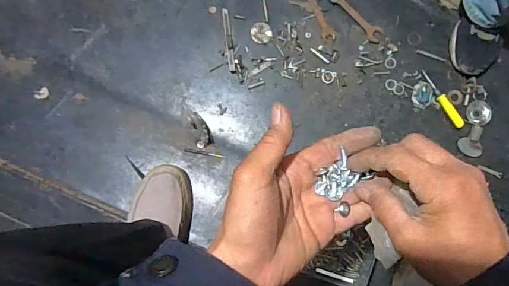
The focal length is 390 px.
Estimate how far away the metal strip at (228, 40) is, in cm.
72.1
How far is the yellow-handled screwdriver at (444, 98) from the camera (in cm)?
74.7
